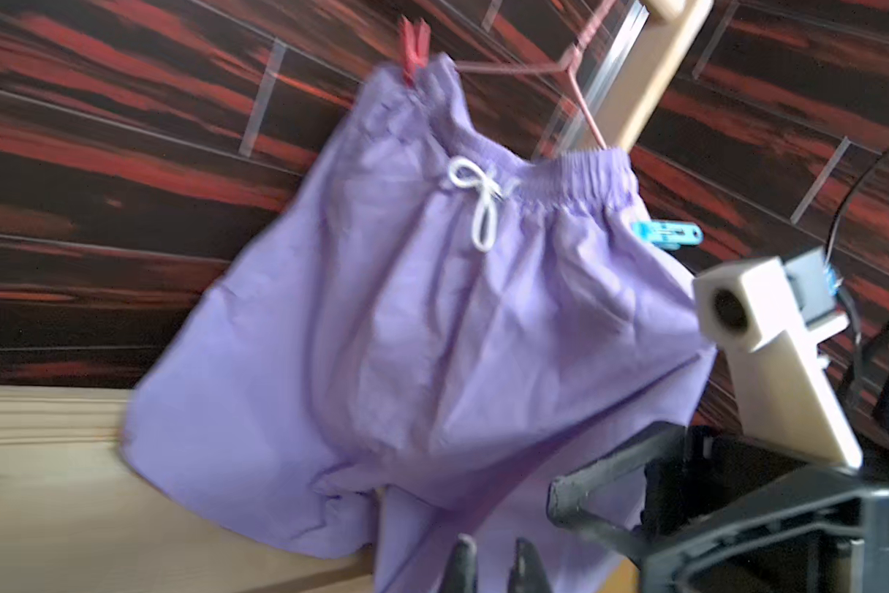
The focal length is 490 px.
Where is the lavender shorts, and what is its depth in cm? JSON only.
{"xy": [448, 332], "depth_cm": 37.2}
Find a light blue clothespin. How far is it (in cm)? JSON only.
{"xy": [667, 235], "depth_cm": 33.5}
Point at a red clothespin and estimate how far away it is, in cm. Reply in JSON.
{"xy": [414, 31], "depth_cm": 44.3}
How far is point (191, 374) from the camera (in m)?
0.45
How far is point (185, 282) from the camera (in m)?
0.52
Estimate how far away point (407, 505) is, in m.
0.43
